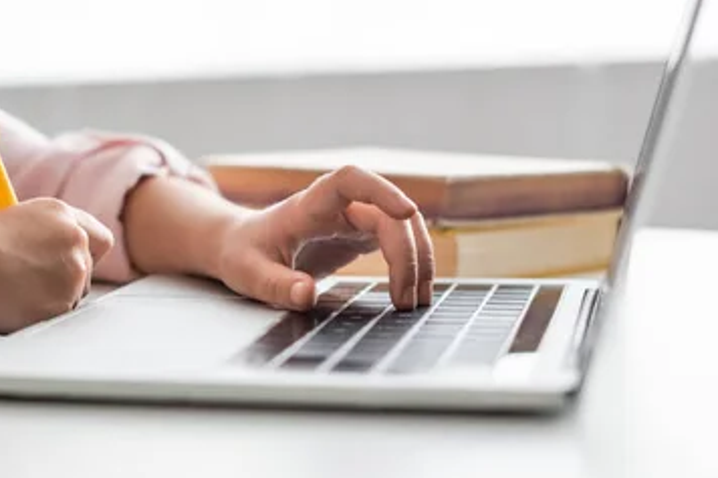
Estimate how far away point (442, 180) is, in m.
1.036
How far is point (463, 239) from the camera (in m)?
1.006
